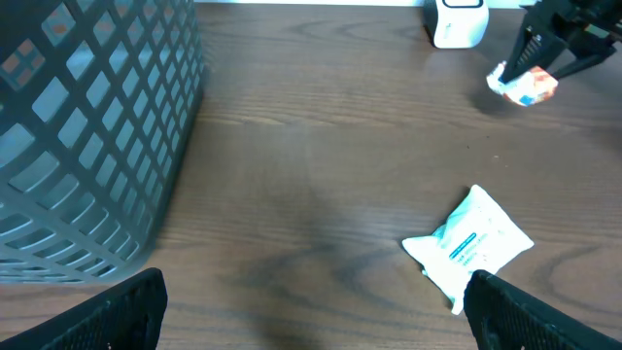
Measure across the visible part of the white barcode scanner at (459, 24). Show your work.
Physical size ≈ 10.5 cm
Edge pixels: (425, 24), (487, 24)
Size in the image = 487 - 425 = 62 px
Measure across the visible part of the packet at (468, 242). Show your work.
Physical size ≈ 11.0 cm
Edge pixels: (430, 278), (503, 211)
Size in the image = sqrt((503 - 430)^2 + (278 - 211)^2) = 99 px
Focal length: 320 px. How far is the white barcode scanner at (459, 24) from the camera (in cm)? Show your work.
Distance from the camera = focal length * physical size / size in the image = 320 * 10.5 / 62 = 54.2 cm
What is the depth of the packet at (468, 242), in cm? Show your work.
Distance from the camera = focal length * physical size / size in the image = 320 * 11.0 / 99 = 35.6 cm
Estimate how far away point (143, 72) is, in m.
0.271
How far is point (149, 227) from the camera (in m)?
0.315
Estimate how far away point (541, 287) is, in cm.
32.7
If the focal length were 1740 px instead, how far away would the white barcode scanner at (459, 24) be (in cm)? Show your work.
Distance from the camera = focal length * physical size / size in the image = 1740 * 10.5 / 62 = 294.7 cm
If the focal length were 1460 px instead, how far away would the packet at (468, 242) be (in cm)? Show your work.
Distance from the camera = focal length * physical size / size in the image = 1460 * 11.0 / 99 = 162.2 cm
